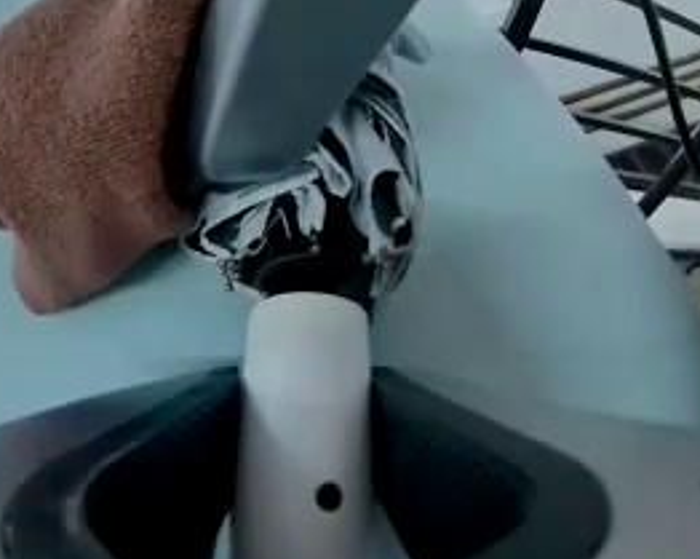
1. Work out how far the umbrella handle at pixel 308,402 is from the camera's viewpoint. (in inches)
Maybe 3.8 in.
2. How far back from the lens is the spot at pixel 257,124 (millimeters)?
About 68 mm from the camera.
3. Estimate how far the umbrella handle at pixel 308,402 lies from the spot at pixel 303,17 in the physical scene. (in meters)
0.082 m
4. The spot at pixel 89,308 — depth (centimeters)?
11.7 cm.
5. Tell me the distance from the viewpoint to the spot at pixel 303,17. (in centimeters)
It's roughly 5.2 cm from the lens.
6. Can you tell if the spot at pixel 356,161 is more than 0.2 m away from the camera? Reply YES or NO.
NO.
